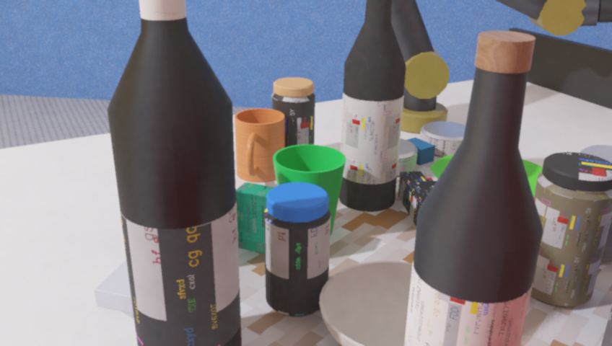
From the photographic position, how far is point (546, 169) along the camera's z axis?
0.568m

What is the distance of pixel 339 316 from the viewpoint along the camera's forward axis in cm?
56.1

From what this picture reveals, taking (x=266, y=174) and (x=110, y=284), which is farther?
(x=266, y=174)

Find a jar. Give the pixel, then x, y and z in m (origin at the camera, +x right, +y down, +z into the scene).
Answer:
(296, 247), at (-0.009, 0.068, 0.542)

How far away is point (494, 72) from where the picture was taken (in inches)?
12.82

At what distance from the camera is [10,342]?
542mm

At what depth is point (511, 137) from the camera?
0.339 m

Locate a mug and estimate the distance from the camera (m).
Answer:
(258, 143), 0.834 m

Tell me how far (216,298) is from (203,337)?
0.034 m

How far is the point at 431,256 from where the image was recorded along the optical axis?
1.197ft

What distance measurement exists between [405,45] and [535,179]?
0.315 metres

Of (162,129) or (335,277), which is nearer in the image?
(162,129)

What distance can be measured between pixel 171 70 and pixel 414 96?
27.99 inches

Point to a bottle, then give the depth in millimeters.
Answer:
(480, 216), 343 millimeters

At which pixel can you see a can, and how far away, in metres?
[443,136], 0.940 metres

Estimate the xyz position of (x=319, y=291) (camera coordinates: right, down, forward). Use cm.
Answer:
(1.3, 11.3, 57.2)

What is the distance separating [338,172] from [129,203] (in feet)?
0.978

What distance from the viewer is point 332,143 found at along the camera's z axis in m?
1.005

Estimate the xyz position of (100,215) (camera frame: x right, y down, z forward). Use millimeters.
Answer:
(-262, 54, 764)

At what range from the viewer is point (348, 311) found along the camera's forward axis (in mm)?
573
